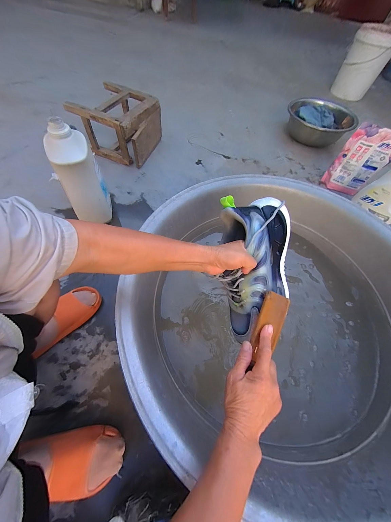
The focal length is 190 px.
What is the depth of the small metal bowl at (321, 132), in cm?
110.7
